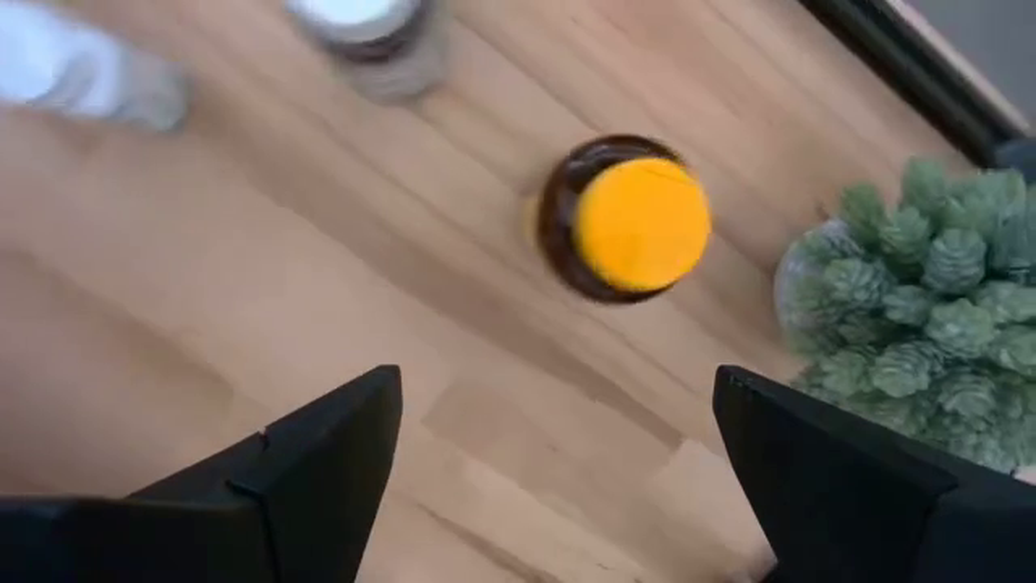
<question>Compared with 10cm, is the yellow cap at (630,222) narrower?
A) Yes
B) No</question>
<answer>A</answer>
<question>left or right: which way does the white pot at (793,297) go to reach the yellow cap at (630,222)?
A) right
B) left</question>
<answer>B</answer>
